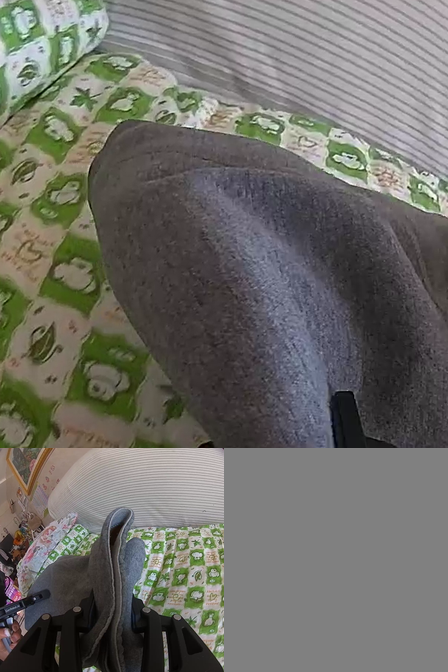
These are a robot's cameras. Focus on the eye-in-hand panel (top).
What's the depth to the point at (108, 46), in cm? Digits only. 42.1
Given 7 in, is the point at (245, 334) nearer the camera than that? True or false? true
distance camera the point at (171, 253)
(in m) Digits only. 0.111
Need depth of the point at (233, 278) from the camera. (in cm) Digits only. 10.4
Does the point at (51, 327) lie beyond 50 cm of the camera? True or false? false
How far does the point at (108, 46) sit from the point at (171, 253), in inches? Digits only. 14.8
